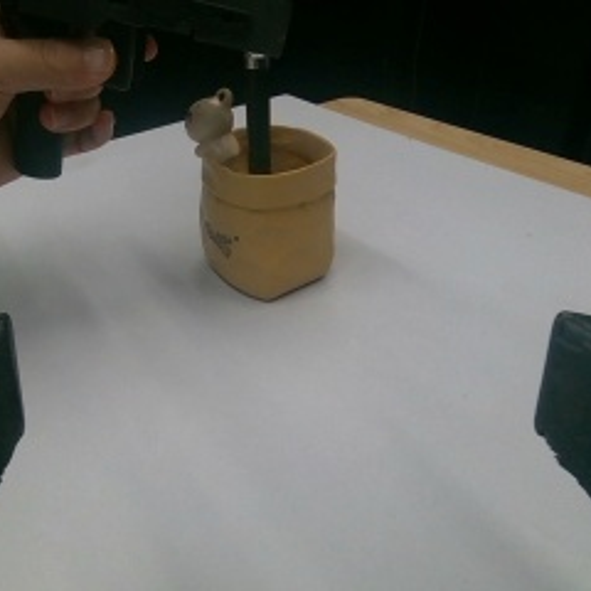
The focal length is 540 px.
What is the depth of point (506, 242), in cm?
34.2
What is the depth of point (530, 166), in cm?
47.6
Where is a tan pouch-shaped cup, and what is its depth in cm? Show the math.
Pixel: (267, 213)
Opposite edges: (200, 213), (333, 213)
Span in pixels = 333 - 200 = 133 px
Actual span: about 7.5 cm
Depth = focal length * actual span / span in pixels = 540 * 7.5 / 133 = 30.5 cm
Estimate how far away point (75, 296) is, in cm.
32.6
